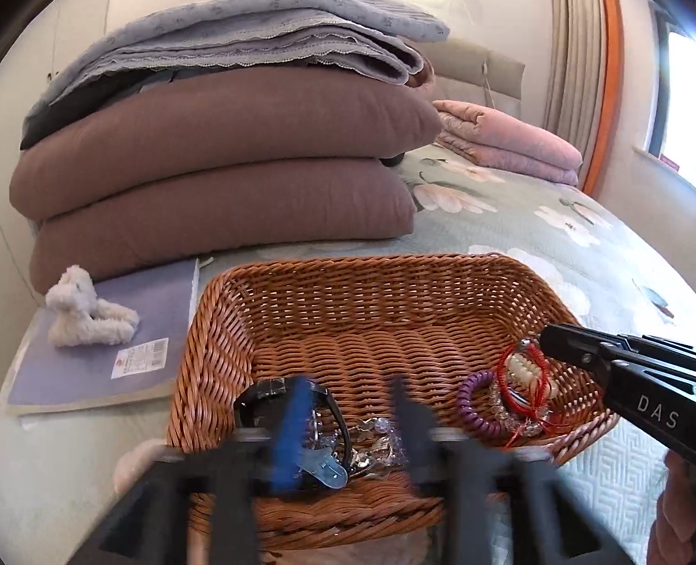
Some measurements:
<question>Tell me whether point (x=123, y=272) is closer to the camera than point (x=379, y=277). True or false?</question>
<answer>False.</answer>
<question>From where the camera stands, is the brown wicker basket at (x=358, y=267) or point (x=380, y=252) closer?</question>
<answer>The brown wicker basket at (x=358, y=267).</answer>
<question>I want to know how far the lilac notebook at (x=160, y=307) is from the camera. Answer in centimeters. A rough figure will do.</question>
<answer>Approximately 24 centimeters.</answer>
